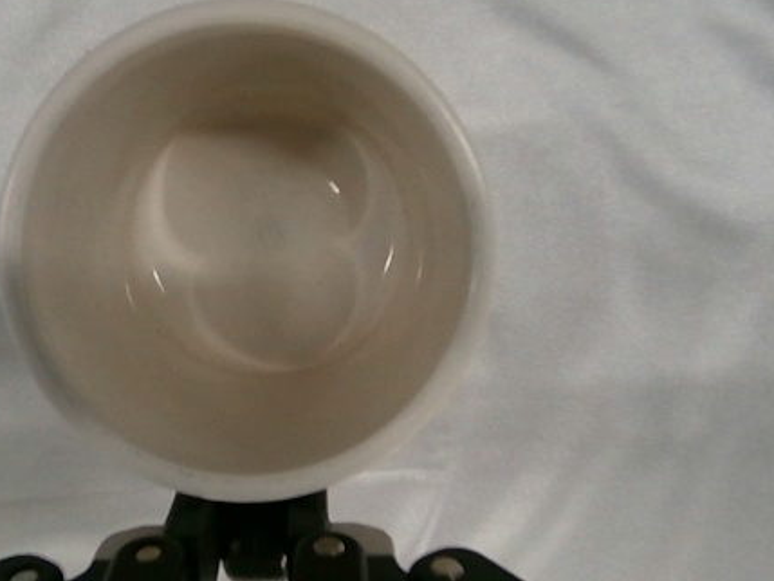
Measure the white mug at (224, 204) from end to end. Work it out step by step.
Physical span ≈ 10.4 cm
Opposite edges: (135, 26), (357, 470)
Apparent span = √((357 − 135)² + (470 − 26)²) = 496 px
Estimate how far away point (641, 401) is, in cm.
27.7
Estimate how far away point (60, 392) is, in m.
0.139
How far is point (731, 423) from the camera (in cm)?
27.4
